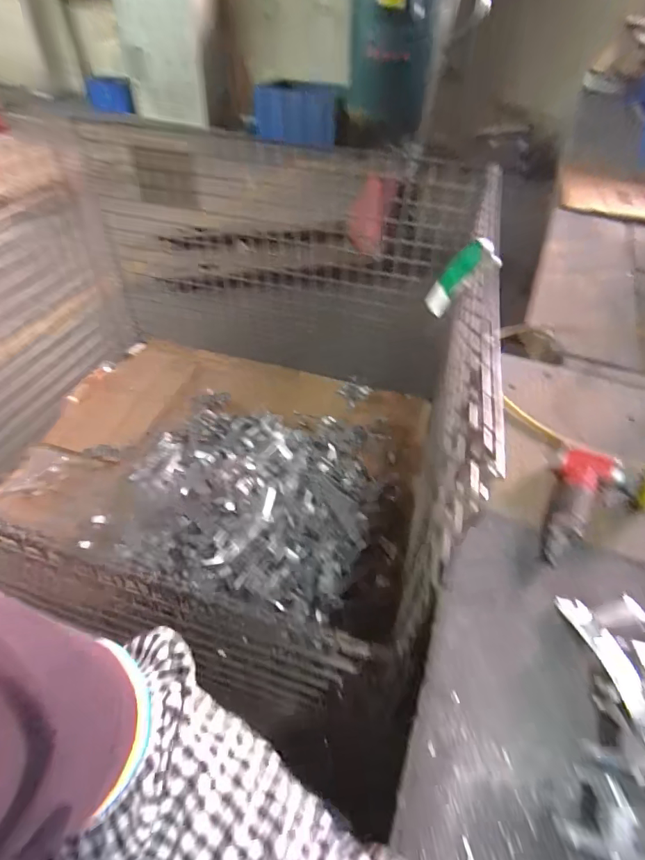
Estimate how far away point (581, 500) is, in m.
0.531
